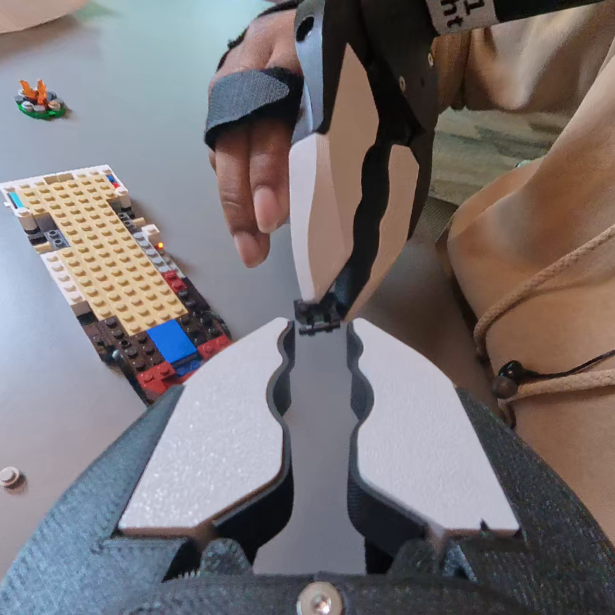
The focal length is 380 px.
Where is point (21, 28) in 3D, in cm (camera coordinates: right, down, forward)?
(-27.2, -26.2, 40.6)

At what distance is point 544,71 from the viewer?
29.9 cm

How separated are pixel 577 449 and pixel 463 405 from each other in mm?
129

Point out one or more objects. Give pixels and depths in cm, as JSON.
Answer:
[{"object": "tan-studded brick model", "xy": [107, 260], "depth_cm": 22.2}, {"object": "grey table", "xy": [117, 60], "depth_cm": 41.2}]

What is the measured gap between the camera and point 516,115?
2724 mm

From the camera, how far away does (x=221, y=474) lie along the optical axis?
0.227 ft

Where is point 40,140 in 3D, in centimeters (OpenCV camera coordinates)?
(-20.1, -12.3, 31.1)

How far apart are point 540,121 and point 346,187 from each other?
3.24 m

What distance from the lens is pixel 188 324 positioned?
0.681 feet

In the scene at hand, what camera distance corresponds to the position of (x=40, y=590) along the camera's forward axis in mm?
52

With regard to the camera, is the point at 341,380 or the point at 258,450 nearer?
the point at 258,450

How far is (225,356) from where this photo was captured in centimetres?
10.5

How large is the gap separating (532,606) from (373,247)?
0.416ft

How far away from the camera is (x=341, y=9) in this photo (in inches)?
5.72

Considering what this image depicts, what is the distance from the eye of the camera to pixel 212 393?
0.09 metres

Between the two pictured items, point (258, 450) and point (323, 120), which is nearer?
point (258, 450)

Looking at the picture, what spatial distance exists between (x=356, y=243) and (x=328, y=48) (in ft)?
0.21

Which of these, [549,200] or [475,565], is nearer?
[475,565]
